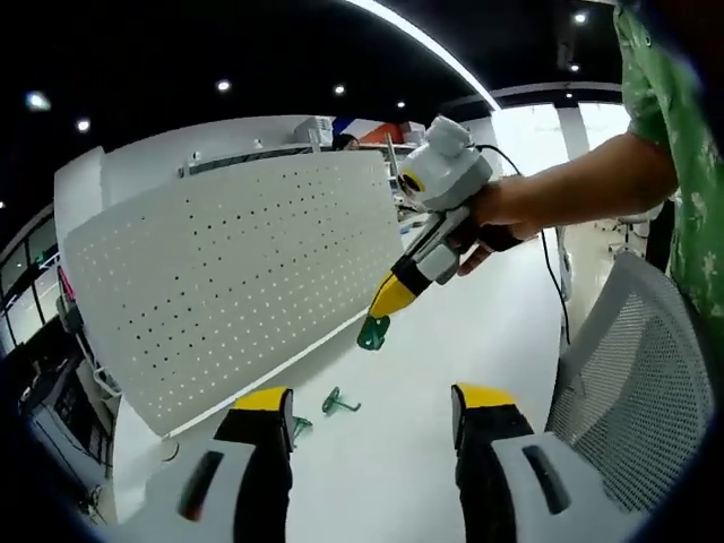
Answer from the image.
farther object (the green hook located at (371,332) | the white pegboard located at (233,282))	The white pegboard.
depth of the white table located at (453,329)	40.5 centimeters.
the surface at (450,134) vs the surface at (217,261) closest	The surface at (450,134).
